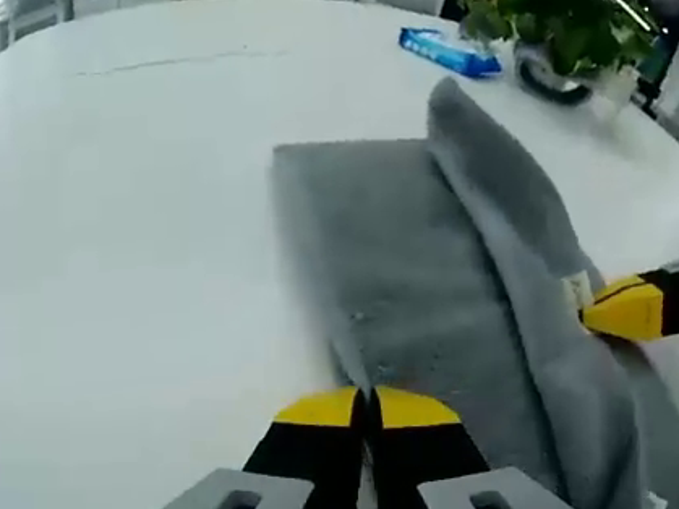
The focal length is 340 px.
shallower of the spot at [287, 179] and the grey towel seen at [394, 273]:
The grey towel seen at [394, 273]
range to the spot at [258, 209]:
200 millimetres
measured depth of the spot at [115, 367]:
124 millimetres
further back: the spot at [313, 128] or the spot at [559, 281]:
The spot at [313, 128]
true distance the spot at [614, 355] to the grey towel seen at [394, 273]:
132 millimetres
